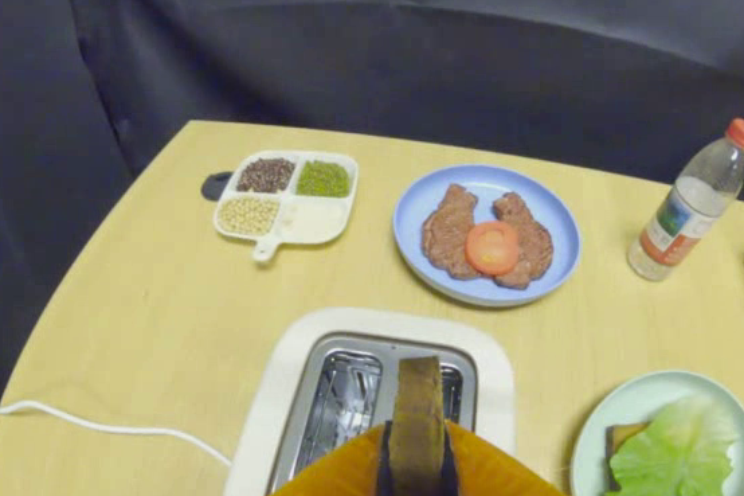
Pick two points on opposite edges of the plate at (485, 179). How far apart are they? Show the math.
Physical span ≈ 20.6 cm
Opposite edges: (393, 217), (578, 254)
Span in the image = √((578 − 393)² + (254 − 217)²) = 189 px
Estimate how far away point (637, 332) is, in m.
0.408
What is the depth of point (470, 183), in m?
0.523
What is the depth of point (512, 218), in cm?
48.2
